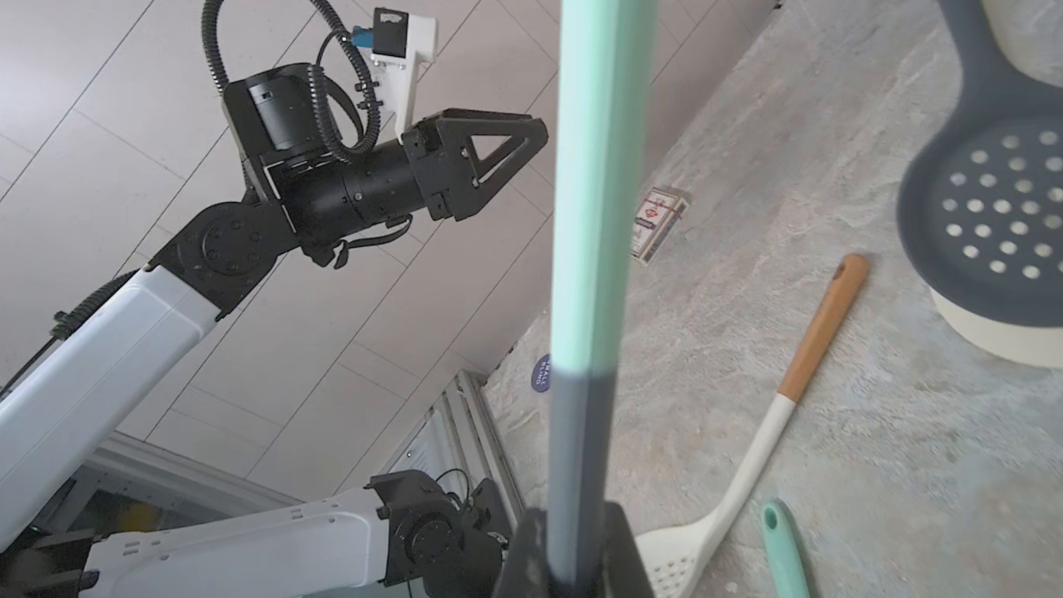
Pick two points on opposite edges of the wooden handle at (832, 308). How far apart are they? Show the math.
Physical size ≈ 12.4 cm
Edges: (787, 397), (860, 256)
Apparent size = √((860 - 787)² + (397 - 256)²) = 159 px
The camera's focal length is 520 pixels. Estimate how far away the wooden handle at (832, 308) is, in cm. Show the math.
Depth = focal length · physical size / apparent size = 520 · 12.4 / 159 = 40.6 cm
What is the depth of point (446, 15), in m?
0.674
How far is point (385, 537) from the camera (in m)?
0.450
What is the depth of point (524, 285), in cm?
82.1
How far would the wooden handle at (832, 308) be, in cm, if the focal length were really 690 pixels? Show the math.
Depth = focal length · physical size / apparent size = 690 · 12.4 / 159 = 53.8 cm
